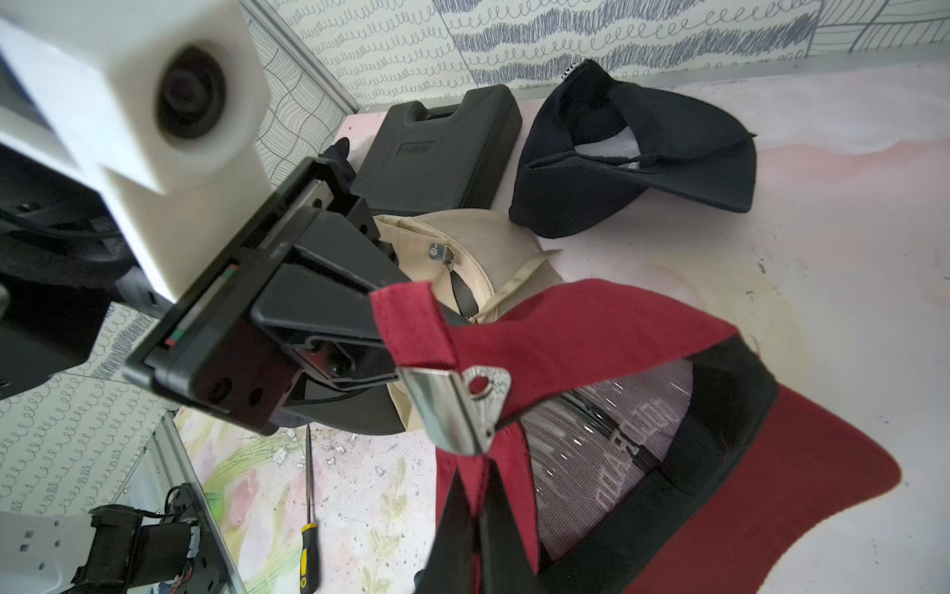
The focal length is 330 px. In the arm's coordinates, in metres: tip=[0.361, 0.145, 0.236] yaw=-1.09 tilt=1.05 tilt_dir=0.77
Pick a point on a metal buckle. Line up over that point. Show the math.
Metal buckle: pixel (452, 406)
Spot straight below the gripper: (597, 489)
Offset right in the picture ≈ 0.010 m, after correcting for the viewing angle (in raw pixels, the point is left of the landing spot)
Offset up in the picture ≈ 0.013 m
Picture right, in the arm's axes = (cos(yaw), sin(yaw)) = (cos(-1.09), sin(-1.09)) = (0.462, -0.887)
Picture up, in the arm's axes = (-sin(yaw), cos(yaw)) = (0.887, 0.462)
Move = offset right * picture right + offset up * picture up = 0.010 * (0.462, -0.887) + 0.013 * (0.887, 0.462) = (0.016, -0.003) m
Target = tip + move = (0.361, 0.145) + (0.016, -0.003) = (0.377, 0.142) m
Distance to move = sqrt(0.016^2 + (-0.003)^2) = 0.016 m
Lined up before the move (within 0.02 m)? 0.016 < 0.02, so yes
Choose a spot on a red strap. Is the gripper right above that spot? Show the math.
Red strap: pixel (411, 328)
Spot straight below the gripper: (597, 489)
Offset right in the picture ≈ 0.007 m, after correcting for the viewing angle (in raw pixels, the point is left of the landing spot)
Offset up in the picture ≈ 0.027 m
Picture right, in the arm's axes = (cos(yaw), sin(yaw)) = (cos(-1.09), sin(-1.09)) = (0.462, -0.887)
Picture up, in the arm's axes = (-sin(yaw), cos(yaw)) = (0.887, 0.462)
Move = offset right * picture right + offset up * picture up = 0.007 * (0.462, -0.887) + 0.027 * (0.887, 0.462) = (0.027, 0.006) m
Target = tip + move = (0.361, 0.145) + (0.027, 0.006) = (0.388, 0.151) m
Distance to move = sqrt(0.027^2 + 0.006^2) = 0.028 m
Lined up (within 0.02 m)? 0.028 >= 0.02, so no
